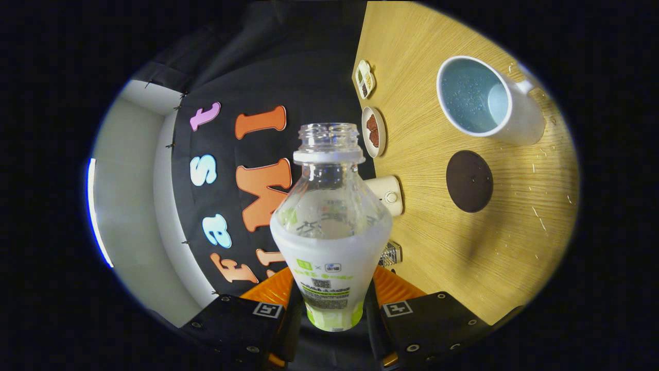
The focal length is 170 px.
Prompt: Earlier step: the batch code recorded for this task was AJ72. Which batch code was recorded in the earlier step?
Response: The batch code recorded in the earlier step was AJ72.

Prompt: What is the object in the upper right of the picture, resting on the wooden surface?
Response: A white mug

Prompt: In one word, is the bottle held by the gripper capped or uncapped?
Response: Uncapped

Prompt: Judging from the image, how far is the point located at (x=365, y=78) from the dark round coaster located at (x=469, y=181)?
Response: 20.7 inches

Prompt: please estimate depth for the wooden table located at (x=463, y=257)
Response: 7.8 inches

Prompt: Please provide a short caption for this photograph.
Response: A robotic gripper holds a clear plastic bottle beside a wooden table, with colourful letters on a dark backdrop.

